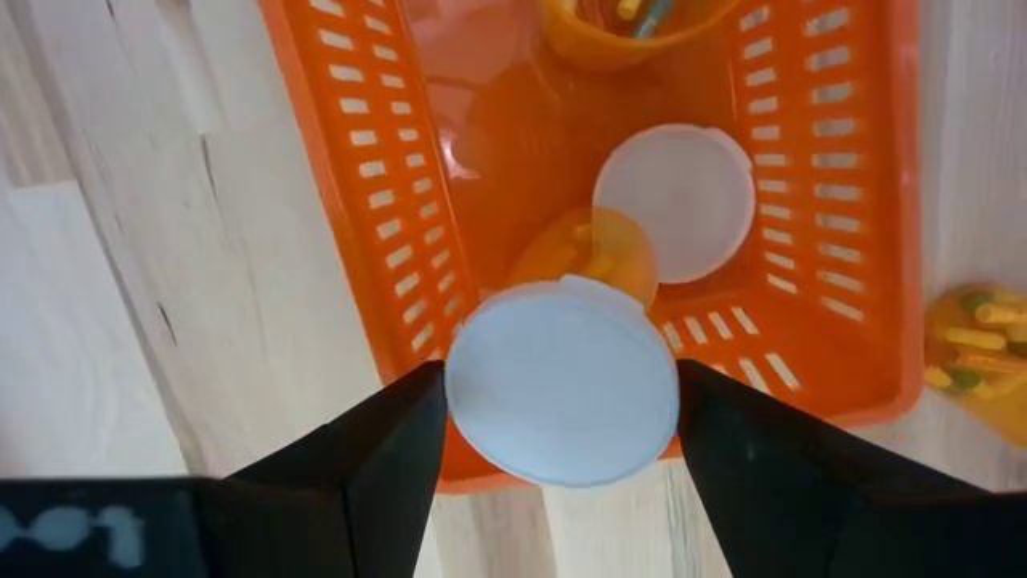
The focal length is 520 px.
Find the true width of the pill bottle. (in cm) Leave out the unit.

4.0

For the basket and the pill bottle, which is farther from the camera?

basket

